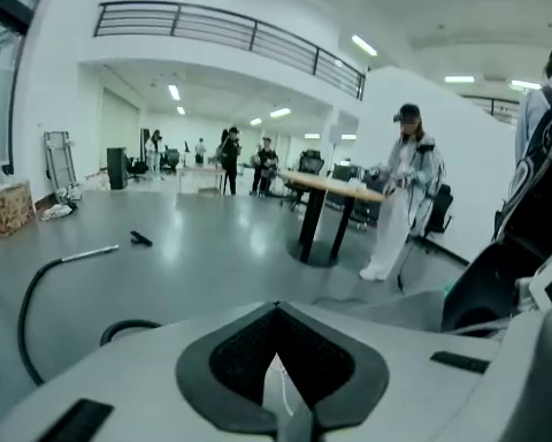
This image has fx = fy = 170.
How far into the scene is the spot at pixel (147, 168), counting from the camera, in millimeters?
4290 millimeters
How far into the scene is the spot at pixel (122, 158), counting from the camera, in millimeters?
2892 millimeters
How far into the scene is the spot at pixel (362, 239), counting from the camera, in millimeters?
2243 millimeters
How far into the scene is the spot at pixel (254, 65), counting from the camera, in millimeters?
2450 millimeters
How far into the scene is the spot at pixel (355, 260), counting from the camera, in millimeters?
1681 millimeters
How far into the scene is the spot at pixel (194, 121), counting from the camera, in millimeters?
4514 millimeters
